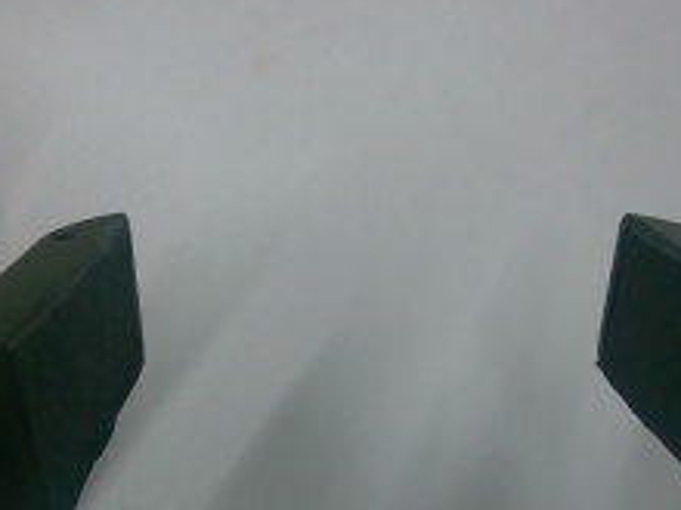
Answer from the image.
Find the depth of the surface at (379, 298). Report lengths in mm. 142
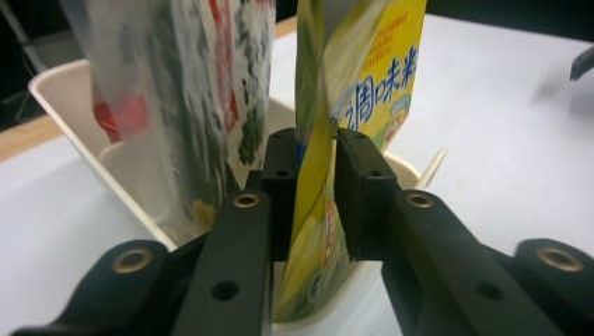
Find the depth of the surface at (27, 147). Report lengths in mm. 325
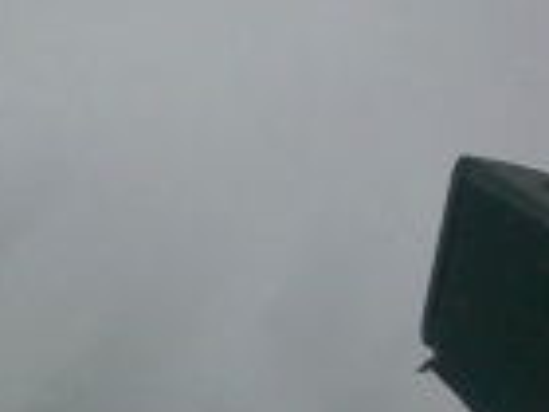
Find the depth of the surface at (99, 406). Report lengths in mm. 127
